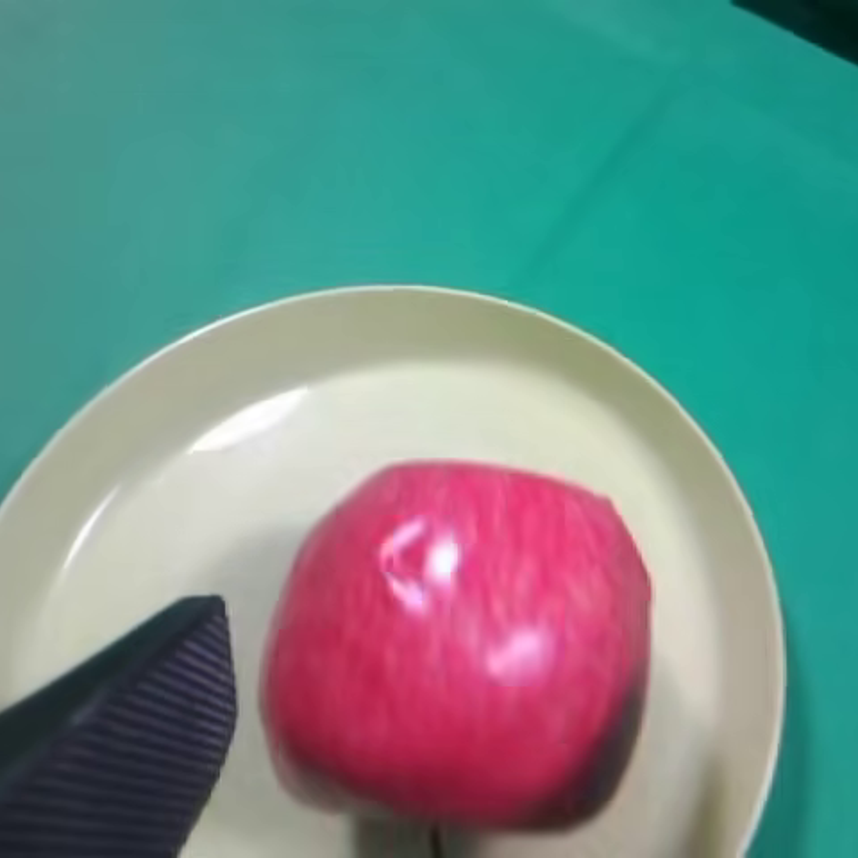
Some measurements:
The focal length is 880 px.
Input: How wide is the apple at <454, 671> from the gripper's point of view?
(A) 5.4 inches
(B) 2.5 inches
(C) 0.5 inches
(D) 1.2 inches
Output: B
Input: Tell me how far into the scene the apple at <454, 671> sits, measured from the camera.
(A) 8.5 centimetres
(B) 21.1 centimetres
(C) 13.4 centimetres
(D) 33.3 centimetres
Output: C
